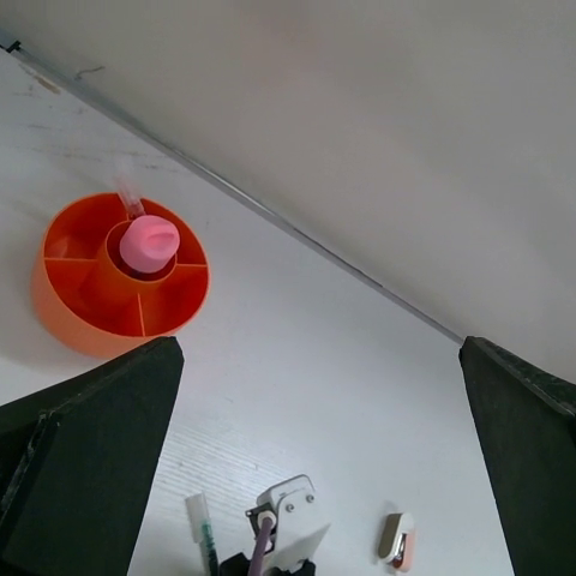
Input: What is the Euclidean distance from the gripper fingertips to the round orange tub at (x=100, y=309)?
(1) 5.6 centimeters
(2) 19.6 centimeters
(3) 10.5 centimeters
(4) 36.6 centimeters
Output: 4
